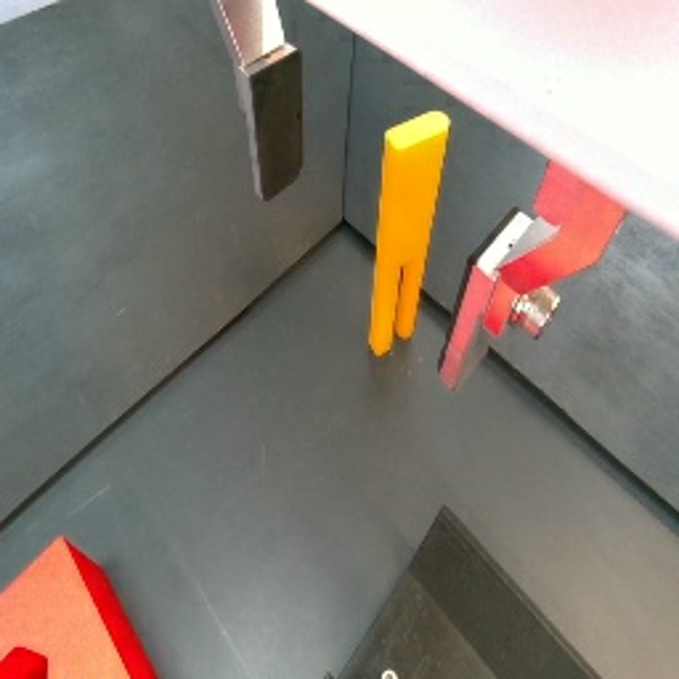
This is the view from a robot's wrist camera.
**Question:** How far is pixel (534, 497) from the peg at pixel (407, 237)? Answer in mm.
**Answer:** Around 166 millimetres, point to point.

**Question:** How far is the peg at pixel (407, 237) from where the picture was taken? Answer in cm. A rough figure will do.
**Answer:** I'd estimate 28 centimetres.

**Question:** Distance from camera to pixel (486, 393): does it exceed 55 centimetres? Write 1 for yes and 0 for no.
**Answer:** 0

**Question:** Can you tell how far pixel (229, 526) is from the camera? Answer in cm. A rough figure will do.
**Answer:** I'd estimate 29 centimetres.

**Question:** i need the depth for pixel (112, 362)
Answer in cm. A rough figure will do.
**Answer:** Depth: 31 centimetres.

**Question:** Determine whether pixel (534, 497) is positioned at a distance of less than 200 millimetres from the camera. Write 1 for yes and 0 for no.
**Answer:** 0

